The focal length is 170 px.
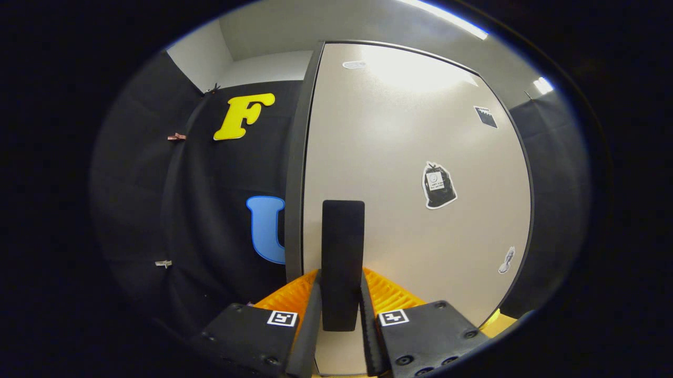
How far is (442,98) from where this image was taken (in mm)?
170

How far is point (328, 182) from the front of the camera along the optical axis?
0.16 m

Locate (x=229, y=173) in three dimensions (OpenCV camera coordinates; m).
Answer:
(-0.469, -0.097, 0.621)

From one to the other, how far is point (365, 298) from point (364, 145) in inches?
6.01

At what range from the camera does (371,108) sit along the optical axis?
0.558ft

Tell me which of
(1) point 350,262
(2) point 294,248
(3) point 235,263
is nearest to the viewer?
(1) point 350,262

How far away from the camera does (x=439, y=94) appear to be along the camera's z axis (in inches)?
6.72

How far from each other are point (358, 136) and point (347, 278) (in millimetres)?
149

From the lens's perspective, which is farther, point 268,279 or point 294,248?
point 268,279

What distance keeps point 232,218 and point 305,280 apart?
650mm

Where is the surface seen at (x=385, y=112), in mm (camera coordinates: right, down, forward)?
(55, -106, 169)

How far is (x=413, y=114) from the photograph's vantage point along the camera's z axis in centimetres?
16.7

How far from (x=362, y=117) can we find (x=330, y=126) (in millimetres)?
38

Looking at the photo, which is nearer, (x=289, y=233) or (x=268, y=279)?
(x=289, y=233)

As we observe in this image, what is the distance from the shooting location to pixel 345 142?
0.543 feet

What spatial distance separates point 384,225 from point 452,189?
0.299ft

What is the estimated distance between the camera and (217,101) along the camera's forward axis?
0.66m

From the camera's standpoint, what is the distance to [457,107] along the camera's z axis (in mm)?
167

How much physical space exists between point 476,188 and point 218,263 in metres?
0.92

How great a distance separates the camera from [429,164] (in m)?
0.16

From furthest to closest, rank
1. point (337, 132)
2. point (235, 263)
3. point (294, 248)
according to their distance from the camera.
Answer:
point (235, 263) > point (337, 132) > point (294, 248)

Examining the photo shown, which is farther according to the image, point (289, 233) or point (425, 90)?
point (425, 90)

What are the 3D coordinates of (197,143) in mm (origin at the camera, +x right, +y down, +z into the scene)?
(-708, -285, 601)
